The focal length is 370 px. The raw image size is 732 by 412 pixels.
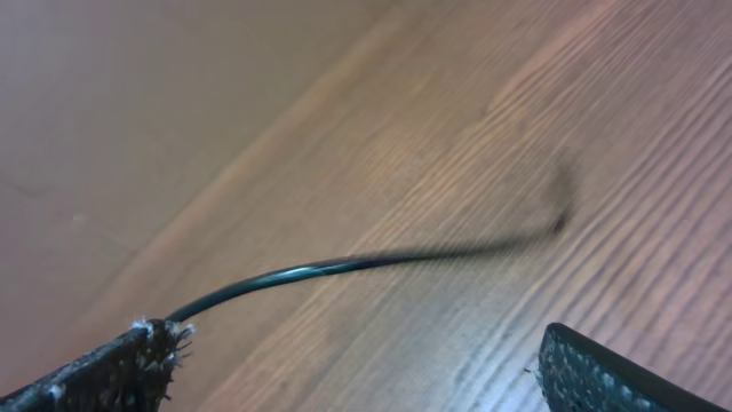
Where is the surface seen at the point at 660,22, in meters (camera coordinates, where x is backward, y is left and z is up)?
(-0.361, -0.293, 0.178)

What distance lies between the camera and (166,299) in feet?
1.701

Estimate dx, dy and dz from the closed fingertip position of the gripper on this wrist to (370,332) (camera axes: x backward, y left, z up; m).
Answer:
(-0.231, -0.007, -0.078)

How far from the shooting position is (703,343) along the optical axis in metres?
0.212

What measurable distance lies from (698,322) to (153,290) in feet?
2.009

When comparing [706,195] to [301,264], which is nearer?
[706,195]

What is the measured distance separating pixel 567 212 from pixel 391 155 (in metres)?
0.212

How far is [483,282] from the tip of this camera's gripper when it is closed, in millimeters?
230

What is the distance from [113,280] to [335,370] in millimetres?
514

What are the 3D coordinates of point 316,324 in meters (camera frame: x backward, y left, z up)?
(-0.361, 0.045, -0.117)

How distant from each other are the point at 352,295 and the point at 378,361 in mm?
70

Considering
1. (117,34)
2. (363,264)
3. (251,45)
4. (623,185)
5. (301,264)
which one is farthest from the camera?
(251,45)

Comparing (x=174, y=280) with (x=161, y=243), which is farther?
(x=161, y=243)

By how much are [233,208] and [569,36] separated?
1.634ft

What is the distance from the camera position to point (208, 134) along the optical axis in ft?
2.083

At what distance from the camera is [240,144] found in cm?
67.0

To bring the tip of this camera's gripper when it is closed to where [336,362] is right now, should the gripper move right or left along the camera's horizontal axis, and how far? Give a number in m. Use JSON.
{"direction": "left", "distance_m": 0.023}

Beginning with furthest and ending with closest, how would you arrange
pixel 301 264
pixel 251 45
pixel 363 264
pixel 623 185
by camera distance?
pixel 251 45 > pixel 301 264 > pixel 363 264 > pixel 623 185

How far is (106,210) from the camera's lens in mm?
596

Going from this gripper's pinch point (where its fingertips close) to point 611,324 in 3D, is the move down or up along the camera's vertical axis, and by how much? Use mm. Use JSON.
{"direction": "down", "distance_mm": 43}

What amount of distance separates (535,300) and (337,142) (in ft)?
1.122

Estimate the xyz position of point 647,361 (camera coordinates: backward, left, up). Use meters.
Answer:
(-0.219, -0.170, -0.094)

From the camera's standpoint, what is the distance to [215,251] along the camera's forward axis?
52.7 cm

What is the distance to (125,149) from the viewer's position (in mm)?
578

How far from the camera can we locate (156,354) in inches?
3.30

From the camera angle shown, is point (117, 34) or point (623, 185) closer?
point (623, 185)

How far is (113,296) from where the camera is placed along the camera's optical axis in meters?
0.604
